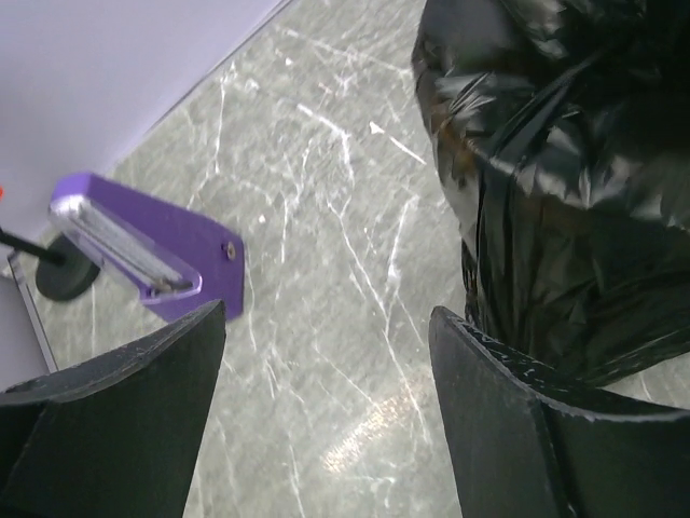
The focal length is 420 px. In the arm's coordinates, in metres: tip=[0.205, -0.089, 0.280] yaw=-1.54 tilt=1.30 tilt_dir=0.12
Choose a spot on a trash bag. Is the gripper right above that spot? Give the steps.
Trash bag: pixel (530, 180)
Going straight down, the gripper lands at: (429, 392)
Error right in the picture ~ 0.077 m
Error up in the picture ~ 0.052 m
Picture right, in the arm's axes = (cos(yaw), sin(yaw)) = (cos(-1.54), sin(-1.54)) = (0.031, -1.000)
Picture up, in the arm's axes = (-sin(yaw), cos(yaw)) = (1.000, 0.031)
Move = error right * picture right + error up * picture up = 0.077 * (0.031, -1.000) + 0.052 * (1.000, 0.031) = (0.054, -0.075) m
New position = tip + move = (0.205, -0.089) + (0.054, -0.075) = (0.259, -0.164) m
Length of the move = sqrt(0.054**2 + (-0.075)**2) = 0.092 m
Lined up (within 0.02 m)? 0.092 >= 0.02, so no
